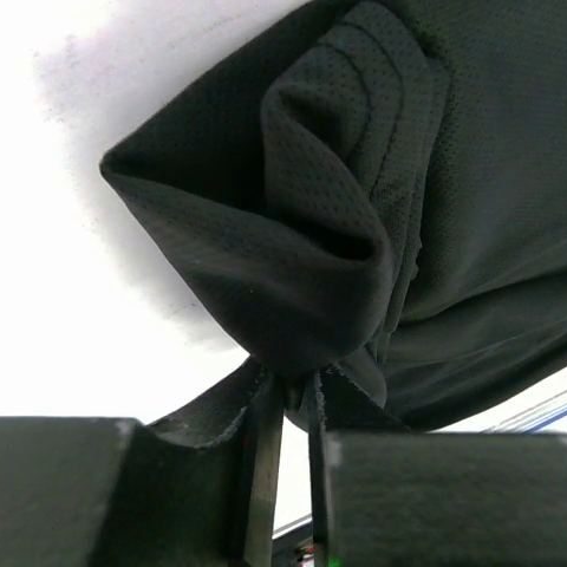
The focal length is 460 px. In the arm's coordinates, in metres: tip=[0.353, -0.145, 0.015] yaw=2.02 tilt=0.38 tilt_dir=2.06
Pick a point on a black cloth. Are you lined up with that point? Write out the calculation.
Black cloth: pixel (428, 195)
Spot straight below the gripper: (292, 331)
Gap right in the picture ~ 0.036 m
Gap up in the picture ~ 0.052 m
Picture right, in the arm's axes = (cos(yaw), sin(yaw)) = (cos(2.02), sin(2.02)) = (-0.434, 0.901)
Picture up, in the arm's axes = (-sin(yaw), cos(yaw)) = (-0.901, -0.434)
Move = gap right * picture right + gap up * picture up = 0.036 * (-0.434, 0.901) + 0.052 * (-0.901, -0.434) = (-0.062, 0.010) m
Goal = tip + move = (0.353, -0.145) + (-0.062, 0.010) = (0.291, -0.135) m
Distance to move = sqrt((-0.062)**2 + 0.010**2) = 0.063 m
Lined up (within 0.02 m)? 0.063 >= 0.02, so no
